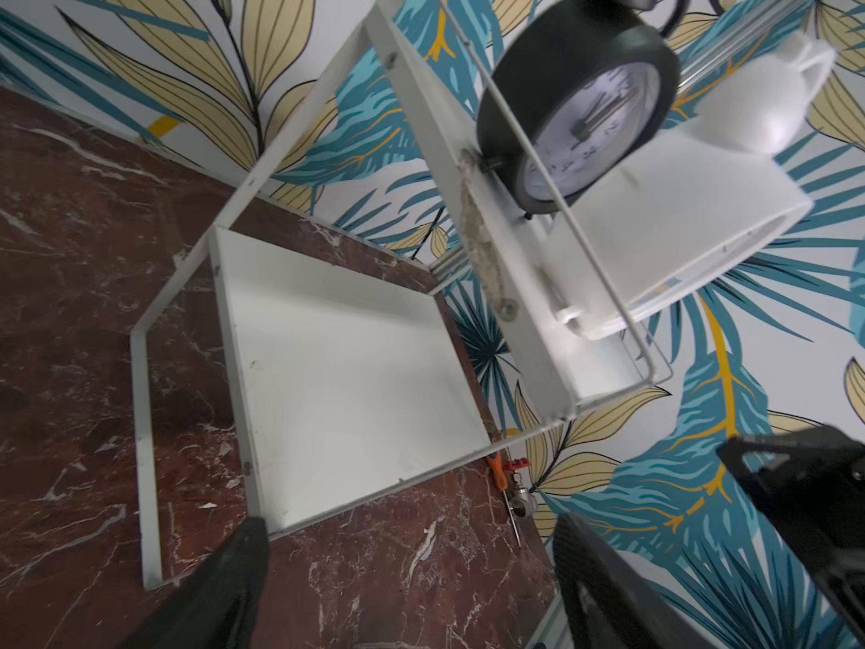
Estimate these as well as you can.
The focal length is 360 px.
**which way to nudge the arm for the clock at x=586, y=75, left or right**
right

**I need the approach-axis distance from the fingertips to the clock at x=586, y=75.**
11.6 cm

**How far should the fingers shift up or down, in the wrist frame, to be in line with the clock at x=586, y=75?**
up by 10.6 cm

